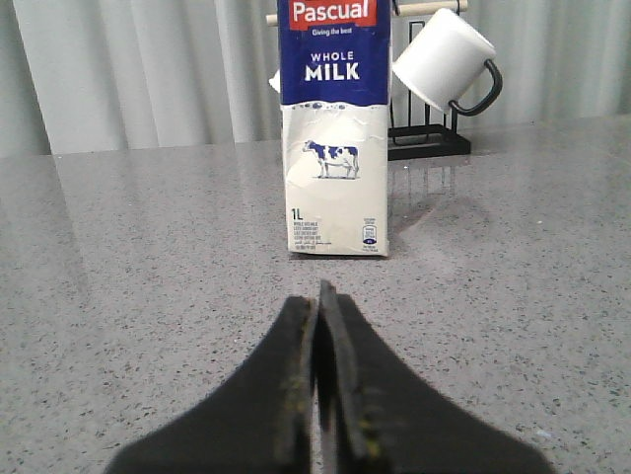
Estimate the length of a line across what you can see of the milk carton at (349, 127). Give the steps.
True size ≈ 7.1 cm
Opposite edges: (282, 126), (388, 128)
Apparent size = √((388 − 282)² + (128 − 126)²) = 106 px
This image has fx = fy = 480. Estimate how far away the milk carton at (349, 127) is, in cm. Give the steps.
Distance from the camera = focal length × true size ÷ apparent size = 480 × 7.1 ÷ 106 = 32.2 cm
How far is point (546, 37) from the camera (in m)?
0.739
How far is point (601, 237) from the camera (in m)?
0.367
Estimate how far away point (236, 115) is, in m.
0.758
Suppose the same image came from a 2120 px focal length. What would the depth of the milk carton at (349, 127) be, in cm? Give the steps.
Distance from the camera = focal length × true size ÷ apparent size = 2120 × 7.1 ÷ 106 = 142.0 cm
